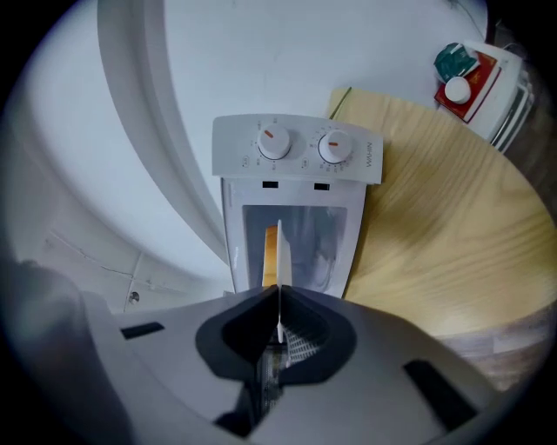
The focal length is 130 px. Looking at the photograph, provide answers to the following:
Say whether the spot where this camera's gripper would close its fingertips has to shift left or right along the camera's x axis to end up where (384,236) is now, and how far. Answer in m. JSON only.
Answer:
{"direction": "right", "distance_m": 0.178}

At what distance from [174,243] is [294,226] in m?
1.235

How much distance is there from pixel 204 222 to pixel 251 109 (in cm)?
87.9

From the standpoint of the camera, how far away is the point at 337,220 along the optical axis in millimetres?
259

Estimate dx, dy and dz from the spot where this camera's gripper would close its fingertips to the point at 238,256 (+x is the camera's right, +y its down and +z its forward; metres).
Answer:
(-0.069, 0.010, 0.122)

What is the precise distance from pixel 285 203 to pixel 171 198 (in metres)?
0.735

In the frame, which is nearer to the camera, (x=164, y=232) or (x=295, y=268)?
(x=295, y=268)

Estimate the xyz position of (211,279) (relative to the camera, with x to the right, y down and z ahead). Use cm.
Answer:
(-154.3, 128.3, 262.8)

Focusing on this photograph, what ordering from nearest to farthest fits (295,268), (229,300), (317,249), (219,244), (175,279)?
(229,300) → (317,249) → (295,268) → (219,244) → (175,279)

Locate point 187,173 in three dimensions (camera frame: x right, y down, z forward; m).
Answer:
(-0.525, -0.277, 0.627)

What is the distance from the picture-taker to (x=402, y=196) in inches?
5.77

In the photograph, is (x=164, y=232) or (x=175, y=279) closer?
(x=164, y=232)

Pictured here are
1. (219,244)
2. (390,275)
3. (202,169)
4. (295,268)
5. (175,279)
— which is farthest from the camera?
(175,279)

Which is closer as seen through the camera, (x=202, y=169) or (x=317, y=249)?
(x=317, y=249)

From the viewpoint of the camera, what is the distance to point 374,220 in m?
0.208

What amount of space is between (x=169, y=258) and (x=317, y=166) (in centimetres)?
231.9

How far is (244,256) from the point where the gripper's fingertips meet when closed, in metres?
0.137

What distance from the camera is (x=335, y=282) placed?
0.265 metres

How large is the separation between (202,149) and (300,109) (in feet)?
1.519

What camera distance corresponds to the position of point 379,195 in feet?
0.632

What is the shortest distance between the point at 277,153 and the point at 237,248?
0.166 meters

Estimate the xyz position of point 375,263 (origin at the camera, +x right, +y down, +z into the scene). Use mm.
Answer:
(170, 74, 201)

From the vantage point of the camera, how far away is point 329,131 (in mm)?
147

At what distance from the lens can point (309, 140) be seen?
15.0cm

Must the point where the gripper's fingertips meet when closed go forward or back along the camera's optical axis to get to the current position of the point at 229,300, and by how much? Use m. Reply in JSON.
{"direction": "back", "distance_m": 0.029}

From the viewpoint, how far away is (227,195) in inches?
7.75

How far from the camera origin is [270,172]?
0.162 m
